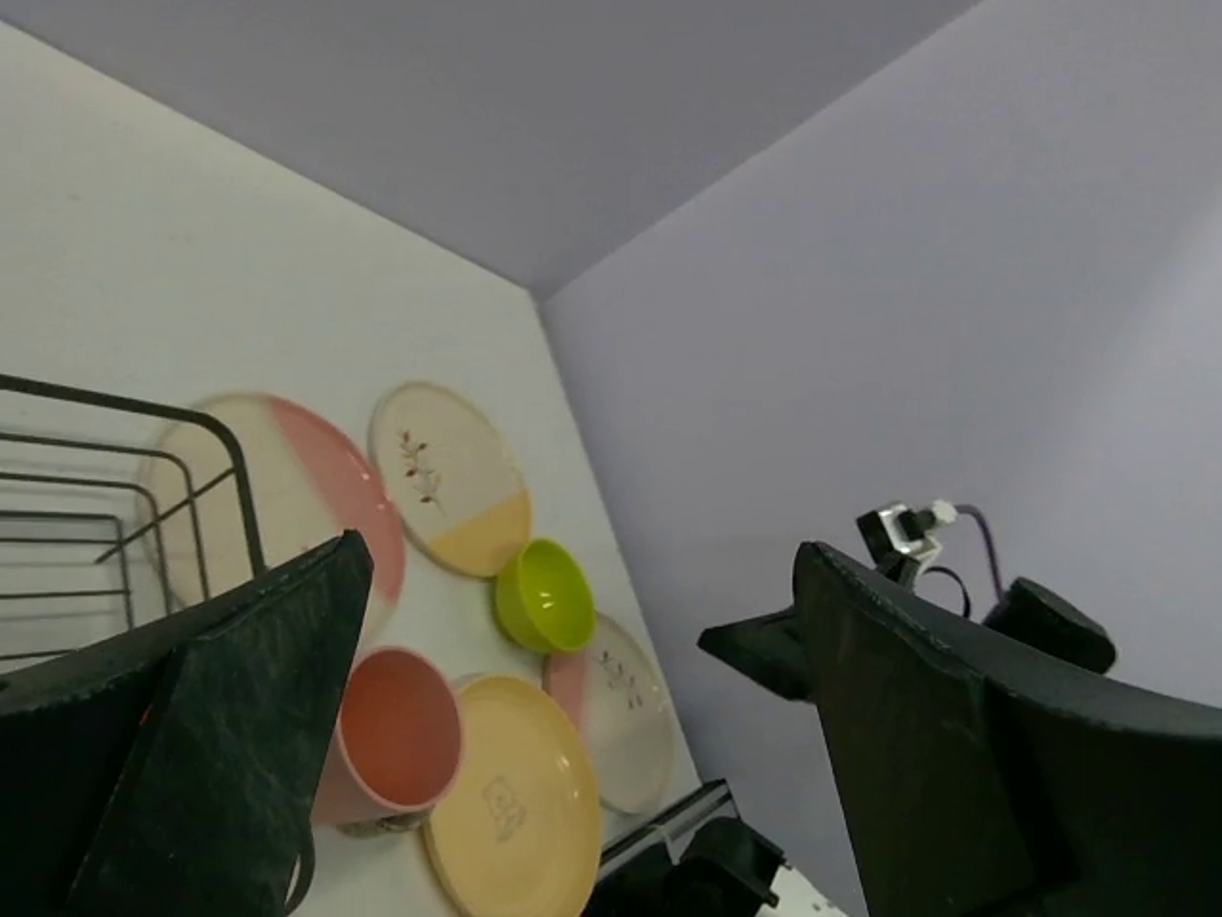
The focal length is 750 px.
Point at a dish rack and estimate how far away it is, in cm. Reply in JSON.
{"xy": [79, 583], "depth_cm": 41.1}
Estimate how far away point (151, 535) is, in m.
0.450
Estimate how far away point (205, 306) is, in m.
0.573
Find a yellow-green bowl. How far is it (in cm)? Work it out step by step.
Location: (545, 602)
Edge pixels: (510, 561), (583, 647)
Apparent size = sqrt((583 - 510)**2 + (647 - 561)**2) = 113 px
Real size ~ 10.8 cm
Distance from the camera = focal length * real size / apparent size = 750 * 10.8 / 113 = 71.7 cm
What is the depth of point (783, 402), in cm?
92.3
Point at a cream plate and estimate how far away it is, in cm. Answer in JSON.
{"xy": [608, 688], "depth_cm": 78.4}
